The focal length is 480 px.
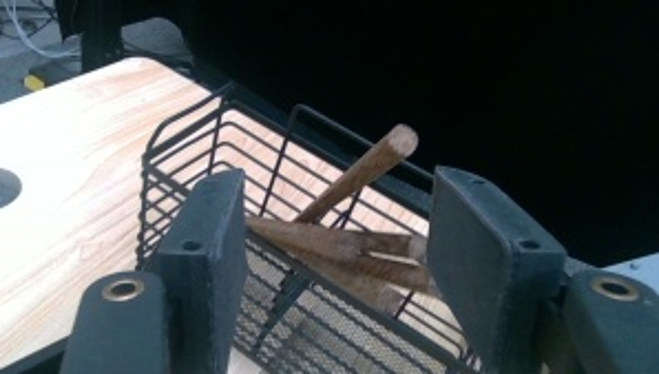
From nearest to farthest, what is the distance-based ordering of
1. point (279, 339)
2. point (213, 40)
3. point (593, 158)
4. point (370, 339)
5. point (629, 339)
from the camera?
1. point (629, 339)
2. point (279, 339)
3. point (370, 339)
4. point (593, 158)
5. point (213, 40)

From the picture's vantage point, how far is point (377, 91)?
1232 mm

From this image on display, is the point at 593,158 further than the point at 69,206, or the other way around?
the point at 593,158

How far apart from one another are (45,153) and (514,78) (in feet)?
3.089

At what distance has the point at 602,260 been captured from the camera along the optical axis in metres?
1.124

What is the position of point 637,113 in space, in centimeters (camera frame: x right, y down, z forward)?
(59.3, -14.2, 96.9)

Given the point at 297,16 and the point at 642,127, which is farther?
the point at 297,16

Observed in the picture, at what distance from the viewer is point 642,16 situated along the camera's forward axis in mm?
900

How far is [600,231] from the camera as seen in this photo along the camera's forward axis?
109.8 centimetres

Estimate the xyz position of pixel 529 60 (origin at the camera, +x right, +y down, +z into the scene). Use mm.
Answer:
(412, -262, 1025)

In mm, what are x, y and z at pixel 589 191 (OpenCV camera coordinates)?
(555, 9, 1076)

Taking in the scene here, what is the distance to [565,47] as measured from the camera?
3.220ft

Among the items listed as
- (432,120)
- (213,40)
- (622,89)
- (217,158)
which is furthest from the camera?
(213,40)

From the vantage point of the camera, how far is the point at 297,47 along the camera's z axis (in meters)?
1.303

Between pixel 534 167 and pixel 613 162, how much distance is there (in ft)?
0.492

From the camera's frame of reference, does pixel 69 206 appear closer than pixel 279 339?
No

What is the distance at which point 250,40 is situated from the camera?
4.502 ft

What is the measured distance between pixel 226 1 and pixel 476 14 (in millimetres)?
711

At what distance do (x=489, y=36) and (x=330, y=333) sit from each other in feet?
2.899

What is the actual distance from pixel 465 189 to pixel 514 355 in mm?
30

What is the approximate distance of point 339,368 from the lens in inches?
12.87

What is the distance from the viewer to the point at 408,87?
3.890 feet

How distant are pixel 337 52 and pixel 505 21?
0.414 m
